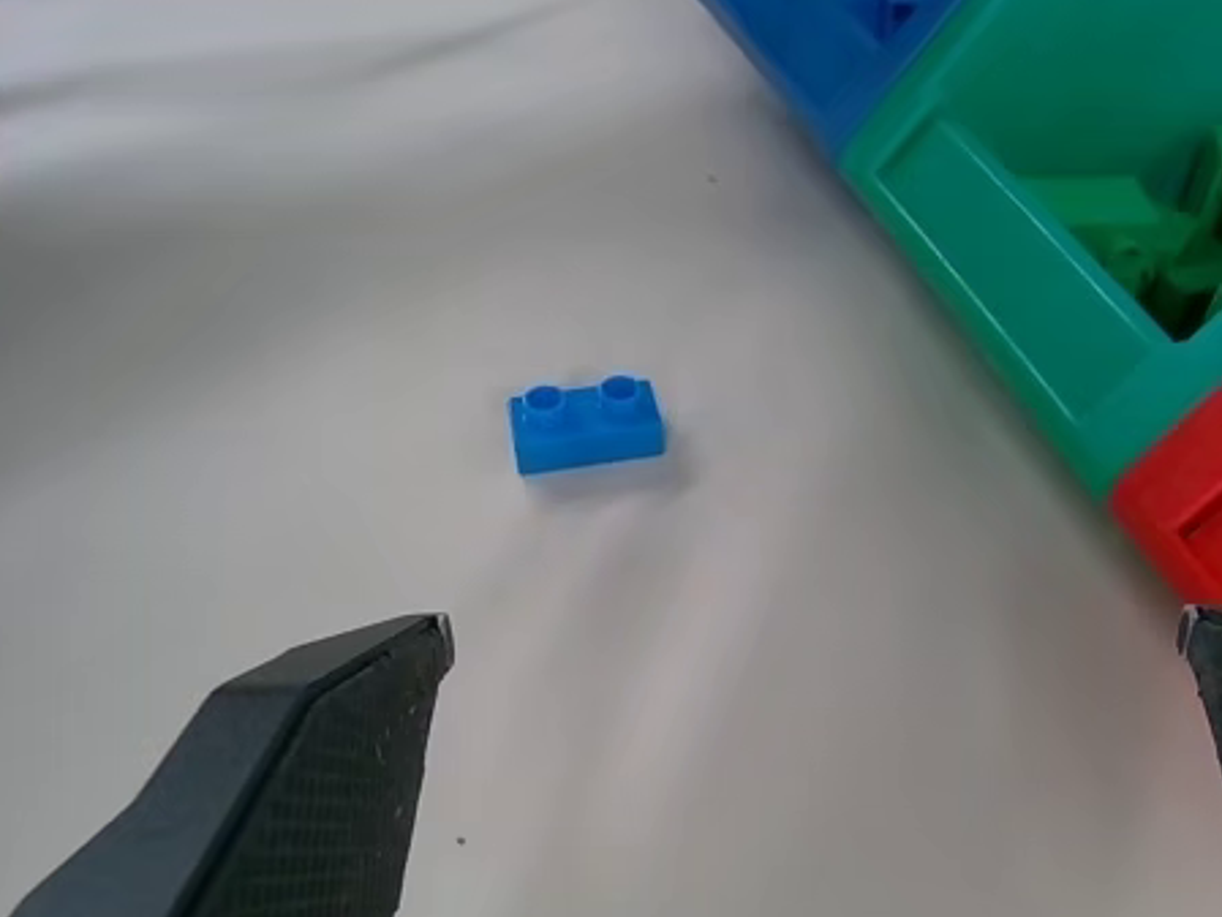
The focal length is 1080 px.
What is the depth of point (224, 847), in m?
0.062
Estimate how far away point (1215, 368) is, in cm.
18.8
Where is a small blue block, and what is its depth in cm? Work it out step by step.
Location: (608, 423)
Edge pixels: (512, 434), (660, 412)
Size in pixels = sqrt((660 - 512)^2 + (434 - 412)^2) = 150 px
Actual size ≈ 3.2 cm
Depth = focal length * actual size / size in pixels = 1080 * 3.2 / 150 = 23.0 cm
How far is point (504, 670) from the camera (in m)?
0.202
